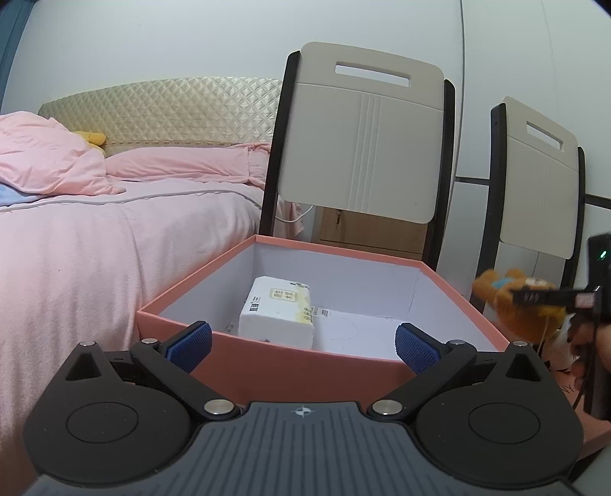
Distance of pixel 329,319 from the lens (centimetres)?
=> 47.4 centimetres
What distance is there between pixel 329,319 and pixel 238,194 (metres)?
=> 0.306 metres
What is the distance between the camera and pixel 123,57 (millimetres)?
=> 1123 millimetres
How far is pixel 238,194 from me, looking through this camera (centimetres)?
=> 56.6 centimetres
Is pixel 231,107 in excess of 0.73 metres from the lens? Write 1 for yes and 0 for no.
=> 1
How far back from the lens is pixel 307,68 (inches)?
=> 18.4 inches
